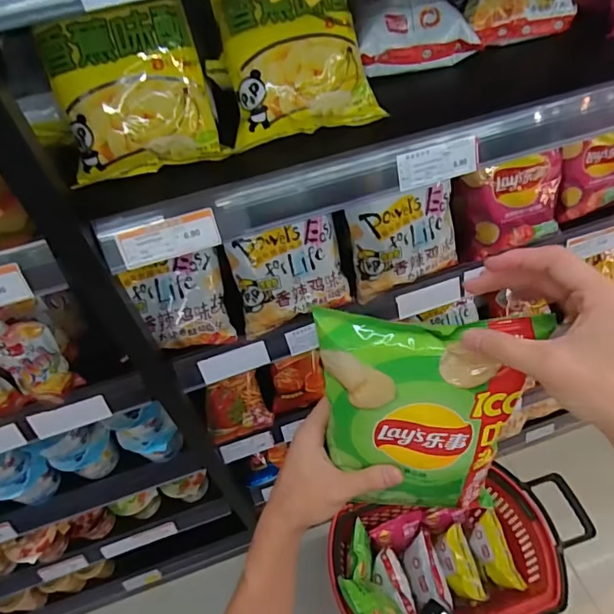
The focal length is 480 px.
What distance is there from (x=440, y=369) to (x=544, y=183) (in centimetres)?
42.3

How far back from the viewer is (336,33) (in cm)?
50.0

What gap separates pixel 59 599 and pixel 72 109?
124.8 centimetres

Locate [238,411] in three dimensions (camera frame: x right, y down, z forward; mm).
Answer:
(-119, 182, 841)

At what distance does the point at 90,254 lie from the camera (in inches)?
17.58

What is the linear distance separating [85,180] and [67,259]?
0.347ft

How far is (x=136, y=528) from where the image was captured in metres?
1.05

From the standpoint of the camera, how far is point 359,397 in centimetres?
36.3

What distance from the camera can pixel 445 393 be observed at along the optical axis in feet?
1.18

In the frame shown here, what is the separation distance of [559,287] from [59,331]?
1.935 ft

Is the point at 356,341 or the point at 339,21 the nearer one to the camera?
the point at 356,341

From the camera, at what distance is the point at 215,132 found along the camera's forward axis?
520 mm

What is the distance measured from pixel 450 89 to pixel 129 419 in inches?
25.62

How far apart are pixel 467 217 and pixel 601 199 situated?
0.685 ft

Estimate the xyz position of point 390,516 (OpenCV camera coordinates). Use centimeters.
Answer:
(19.5, 48.8, 112.7)

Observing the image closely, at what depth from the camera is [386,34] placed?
1.851 ft

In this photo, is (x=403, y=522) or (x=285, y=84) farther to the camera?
(x=403, y=522)

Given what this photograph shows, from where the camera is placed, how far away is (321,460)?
41.9 cm

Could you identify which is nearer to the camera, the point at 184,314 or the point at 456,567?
the point at 184,314

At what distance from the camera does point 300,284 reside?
24.84 inches

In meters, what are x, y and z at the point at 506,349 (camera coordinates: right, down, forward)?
(0.131, 0.028, 0.317)

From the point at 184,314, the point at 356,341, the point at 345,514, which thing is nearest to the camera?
the point at 356,341

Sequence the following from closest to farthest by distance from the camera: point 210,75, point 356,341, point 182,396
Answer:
point 356,341 < point 210,75 < point 182,396
